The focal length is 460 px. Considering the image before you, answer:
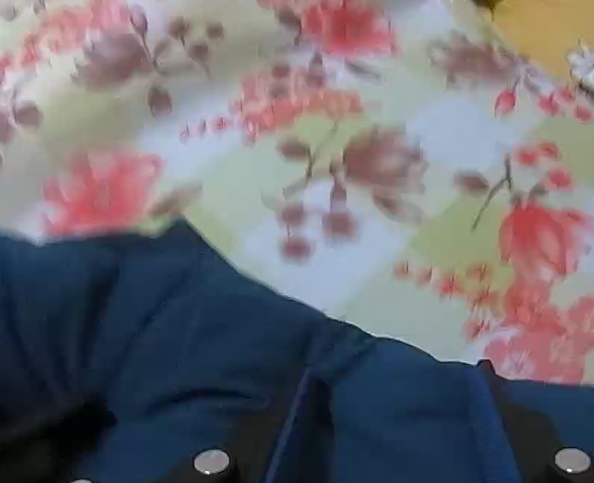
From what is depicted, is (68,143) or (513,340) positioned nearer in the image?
(513,340)

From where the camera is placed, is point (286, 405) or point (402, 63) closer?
point (286, 405)

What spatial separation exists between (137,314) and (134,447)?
41mm

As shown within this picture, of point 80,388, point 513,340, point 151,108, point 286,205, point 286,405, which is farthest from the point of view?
point 151,108

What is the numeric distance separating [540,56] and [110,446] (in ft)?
2.308

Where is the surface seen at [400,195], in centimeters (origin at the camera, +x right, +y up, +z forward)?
(5.2, 2.4, 23.1)

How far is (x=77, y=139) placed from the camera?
25.9 centimetres

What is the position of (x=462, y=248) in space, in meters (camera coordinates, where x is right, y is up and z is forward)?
(0.078, -0.003, 0.210)

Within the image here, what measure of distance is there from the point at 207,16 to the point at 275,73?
0.070 metres

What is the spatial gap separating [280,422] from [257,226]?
0.144 m

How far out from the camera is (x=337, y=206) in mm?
231

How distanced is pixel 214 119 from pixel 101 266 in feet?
0.510

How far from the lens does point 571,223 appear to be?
21.1 centimetres

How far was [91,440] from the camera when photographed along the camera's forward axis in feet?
0.386

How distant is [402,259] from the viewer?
21.0cm

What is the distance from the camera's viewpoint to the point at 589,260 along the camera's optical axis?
19.7 centimetres

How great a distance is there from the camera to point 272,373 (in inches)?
4.87

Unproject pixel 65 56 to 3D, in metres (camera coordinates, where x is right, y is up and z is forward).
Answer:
(-0.164, 0.124, 0.270)

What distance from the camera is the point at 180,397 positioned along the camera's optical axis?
0.402 ft

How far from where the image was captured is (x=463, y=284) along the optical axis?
0.651ft

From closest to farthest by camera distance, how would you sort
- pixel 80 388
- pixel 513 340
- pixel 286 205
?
pixel 80 388 < pixel 513 340 < pixel 286 205

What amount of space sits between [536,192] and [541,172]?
0.73 inches

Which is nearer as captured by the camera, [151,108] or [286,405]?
[286,405]
